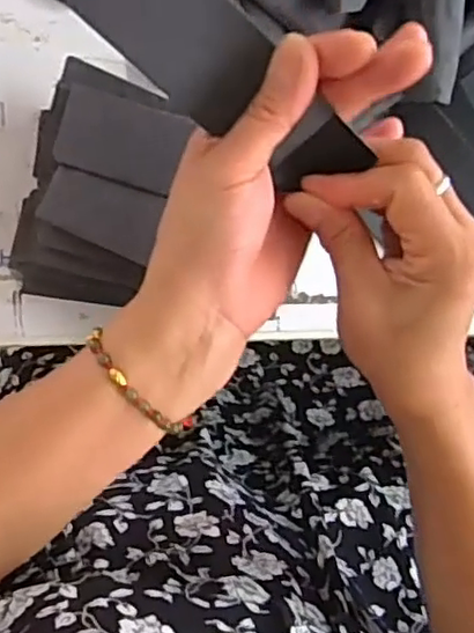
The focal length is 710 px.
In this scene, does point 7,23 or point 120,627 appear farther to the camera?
point 7,23

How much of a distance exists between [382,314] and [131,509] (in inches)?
8.27

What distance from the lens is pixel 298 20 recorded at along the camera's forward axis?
0.484 metres

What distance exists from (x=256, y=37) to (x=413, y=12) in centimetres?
22.4

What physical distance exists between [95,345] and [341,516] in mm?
338

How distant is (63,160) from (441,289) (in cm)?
23.1

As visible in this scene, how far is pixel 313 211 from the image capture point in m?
0.328

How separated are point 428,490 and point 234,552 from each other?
0.117 metres

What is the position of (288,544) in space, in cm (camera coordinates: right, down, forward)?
(3.2, 14.5, 44.3)

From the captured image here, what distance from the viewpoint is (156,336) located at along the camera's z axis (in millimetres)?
315

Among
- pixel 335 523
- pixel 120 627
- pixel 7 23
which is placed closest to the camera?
pixel 120 627

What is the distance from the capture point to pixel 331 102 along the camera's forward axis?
311 millimetres

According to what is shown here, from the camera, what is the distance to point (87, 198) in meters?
0.424

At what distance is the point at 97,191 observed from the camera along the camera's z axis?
424 millimetres

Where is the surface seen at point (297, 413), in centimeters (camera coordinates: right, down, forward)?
(6.3, 10.4, 75.3)

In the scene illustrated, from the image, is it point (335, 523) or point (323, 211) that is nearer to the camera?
point (323, 211)

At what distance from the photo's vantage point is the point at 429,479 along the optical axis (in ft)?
1.213

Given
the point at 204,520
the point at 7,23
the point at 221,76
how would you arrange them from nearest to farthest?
1. the point at 221,76
2. the point at 204,520
3. the point at 7,23

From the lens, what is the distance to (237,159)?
0.305 metres

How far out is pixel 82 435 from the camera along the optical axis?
1.050ft

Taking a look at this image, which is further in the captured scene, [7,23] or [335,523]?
[335,523]

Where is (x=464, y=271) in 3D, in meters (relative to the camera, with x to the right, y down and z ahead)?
(0.094, -0.018, 0.308)

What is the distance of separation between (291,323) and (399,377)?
163 millimetres
